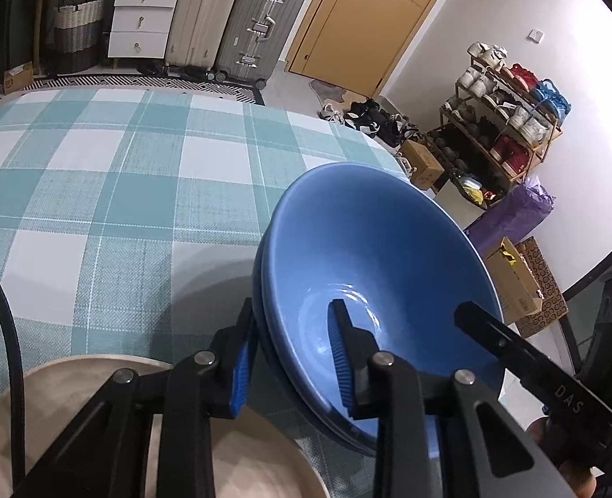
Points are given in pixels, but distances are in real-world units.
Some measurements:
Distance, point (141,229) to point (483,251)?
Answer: 5.9 feet
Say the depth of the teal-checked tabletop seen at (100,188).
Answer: 0.7 feet
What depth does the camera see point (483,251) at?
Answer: 4.8 feet
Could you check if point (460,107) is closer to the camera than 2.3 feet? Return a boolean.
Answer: false
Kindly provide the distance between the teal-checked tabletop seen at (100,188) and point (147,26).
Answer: 5.6 feet
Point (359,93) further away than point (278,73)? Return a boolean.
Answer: true
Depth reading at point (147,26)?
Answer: 3.3 feet
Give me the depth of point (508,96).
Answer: 4.0 feet
